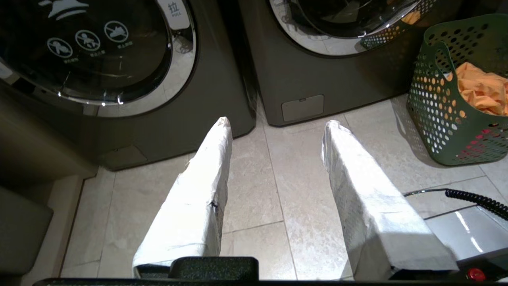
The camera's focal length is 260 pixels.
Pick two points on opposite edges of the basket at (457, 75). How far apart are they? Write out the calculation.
Real size ≈ 44.8 cm
Endpoints: (457, 20), (457, 164)
Size in pixels = 164 - 20 = 144 px
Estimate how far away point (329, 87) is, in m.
0.925
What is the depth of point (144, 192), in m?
1.028
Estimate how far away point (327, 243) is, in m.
0.802
